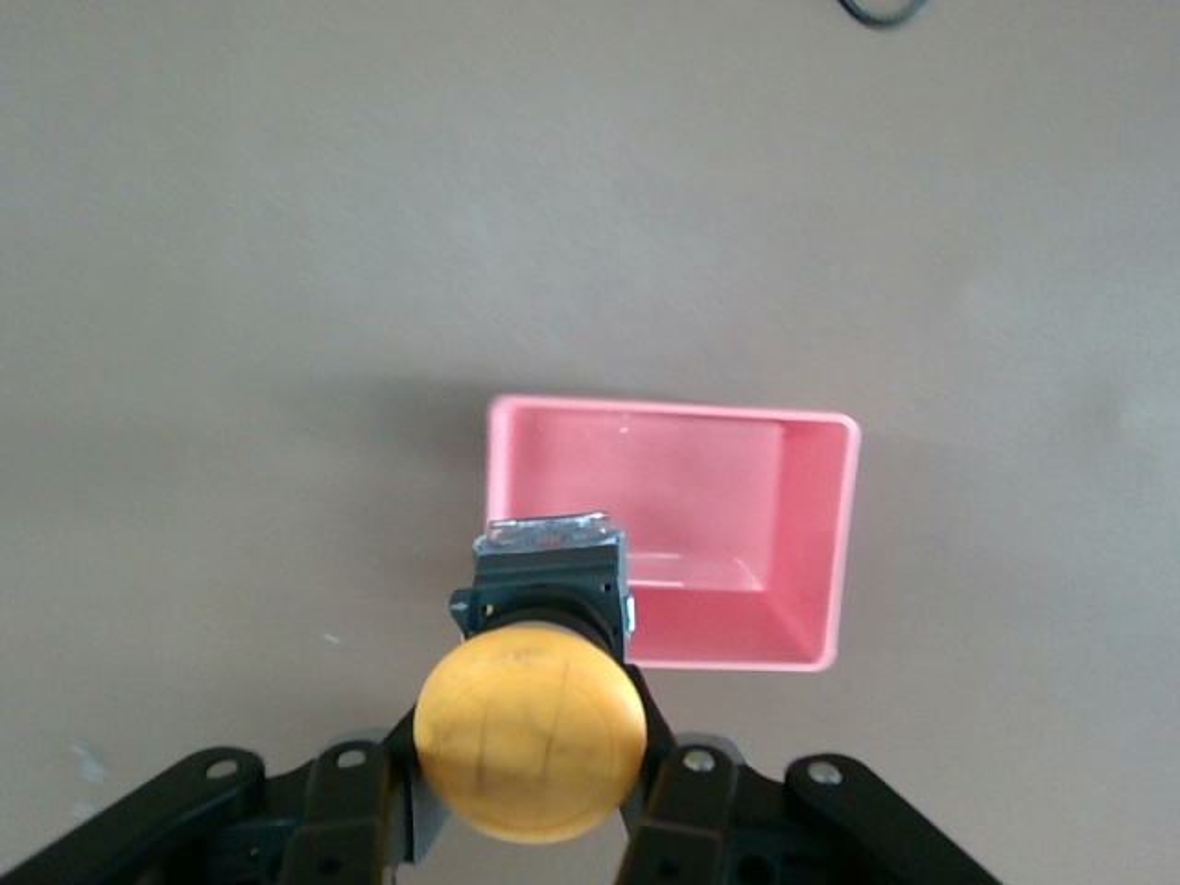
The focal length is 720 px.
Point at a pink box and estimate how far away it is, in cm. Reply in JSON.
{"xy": [731, 498], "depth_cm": 35.6}
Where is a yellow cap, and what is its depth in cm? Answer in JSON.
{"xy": [530, 727], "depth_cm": 11.5}
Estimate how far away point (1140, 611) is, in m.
0.378
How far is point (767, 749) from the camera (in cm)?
38.1
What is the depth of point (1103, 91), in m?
0.335
